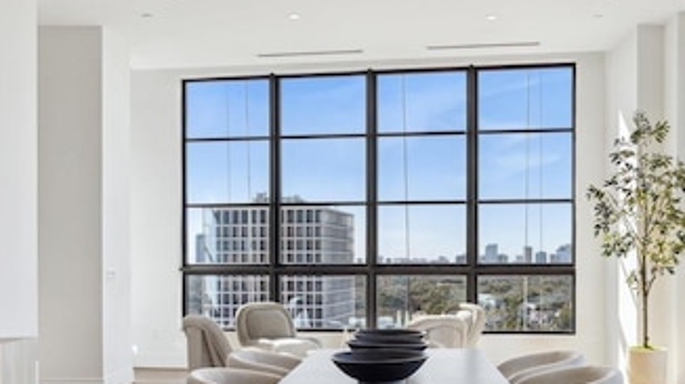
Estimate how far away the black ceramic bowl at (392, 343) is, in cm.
386.3
